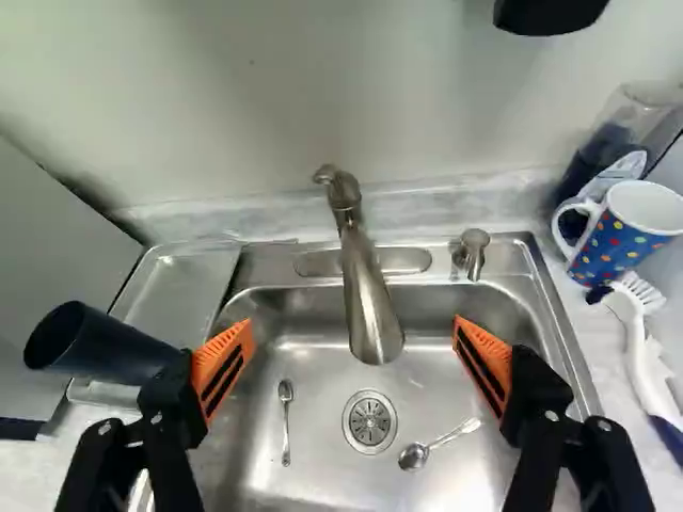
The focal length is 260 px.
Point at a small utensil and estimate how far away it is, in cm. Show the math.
Location: (413, 458)
Endpoints: (400, 465), (472, 417)
Size in the image = sqrt((472 - 400)^2 + (465 - 417)^2) = 87 px
Physical size: about 16.7 cm
Distance from the camera = focal length * physical size / size in the image = 260 * 16.7 / 87 = 49.9 cm
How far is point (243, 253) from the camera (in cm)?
55.4
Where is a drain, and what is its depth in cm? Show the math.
Location: (368, 418)
Endpoints: (343, 421), (396, 421)
Size in the image = 396 - 343 = 53 px
Physical size: about 11.2 cm
Distance from the camera = focal length * physical size / size in the image = 260 * 11.2 / 53 = 54.9 cm
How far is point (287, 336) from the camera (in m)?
0.621
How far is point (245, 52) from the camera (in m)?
0.310
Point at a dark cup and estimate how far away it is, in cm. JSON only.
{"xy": [77, 341], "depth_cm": 28.9}
